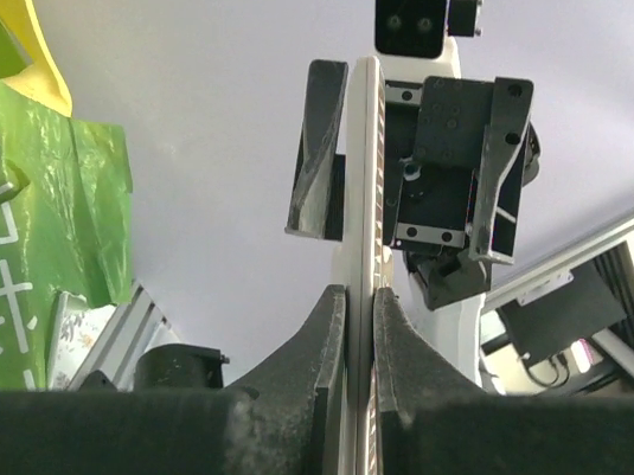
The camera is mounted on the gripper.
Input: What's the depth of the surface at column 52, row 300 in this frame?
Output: 25.1 centimeters
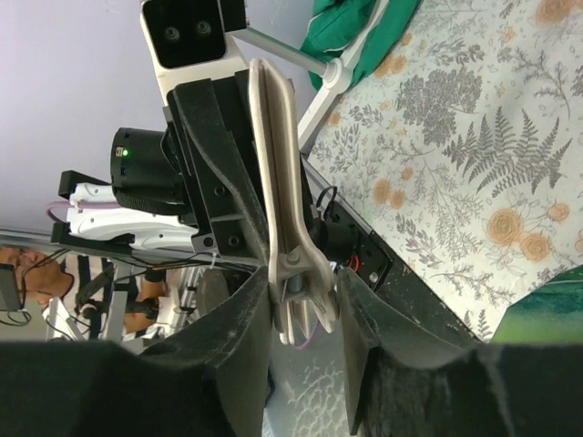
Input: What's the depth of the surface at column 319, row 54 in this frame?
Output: 70.0 centimeters
